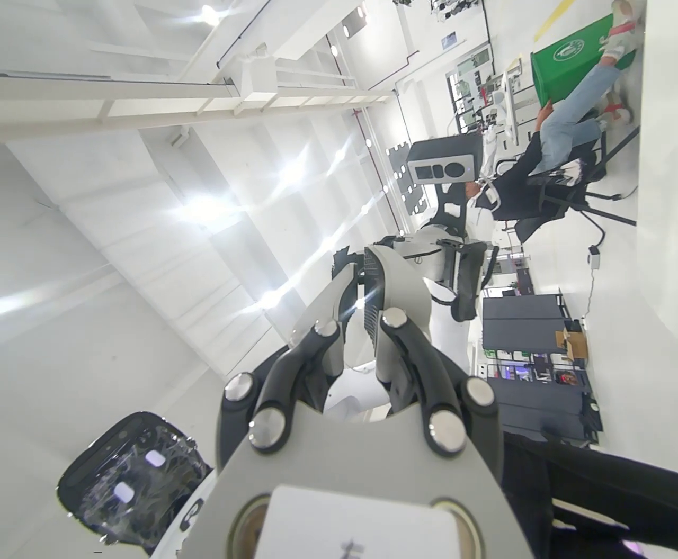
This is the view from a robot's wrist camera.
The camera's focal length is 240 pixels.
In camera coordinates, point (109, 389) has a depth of 132 in.
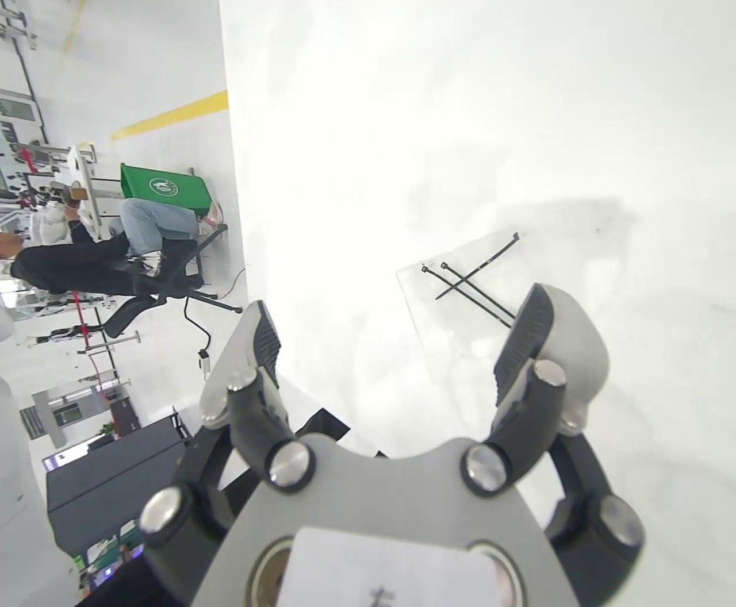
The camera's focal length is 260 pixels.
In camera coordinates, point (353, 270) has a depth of 11 in.
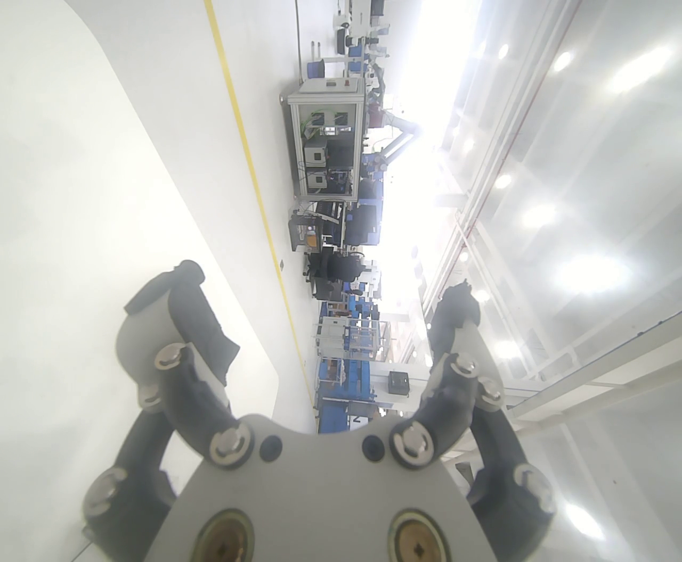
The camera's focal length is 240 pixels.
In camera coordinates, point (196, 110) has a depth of 51 in.
